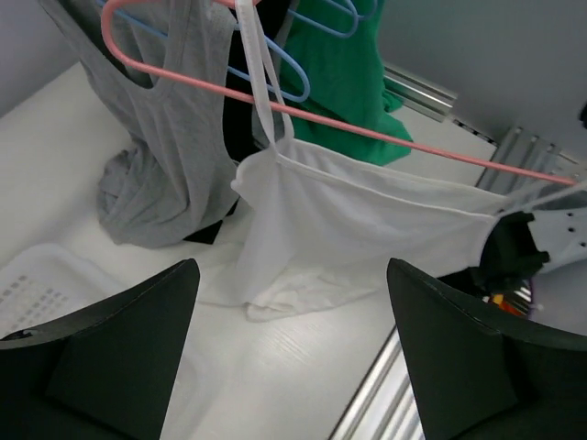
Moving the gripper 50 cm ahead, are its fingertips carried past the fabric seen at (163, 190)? yes
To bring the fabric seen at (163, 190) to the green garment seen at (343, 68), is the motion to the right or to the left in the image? right
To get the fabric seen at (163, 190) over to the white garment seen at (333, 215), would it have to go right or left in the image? right
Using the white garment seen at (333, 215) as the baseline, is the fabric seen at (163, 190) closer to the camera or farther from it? farther
